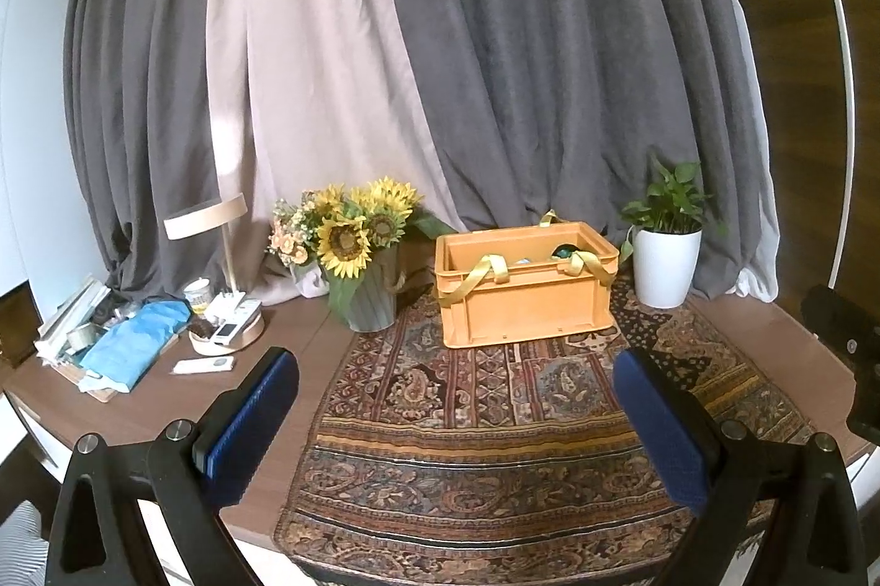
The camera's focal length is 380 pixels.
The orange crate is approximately 11.0 inches in width.
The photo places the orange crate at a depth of 23.6 inches.
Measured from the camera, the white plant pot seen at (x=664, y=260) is 24.2 inches away.
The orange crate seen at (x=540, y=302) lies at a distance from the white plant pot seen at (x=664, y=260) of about 9.8 inches.
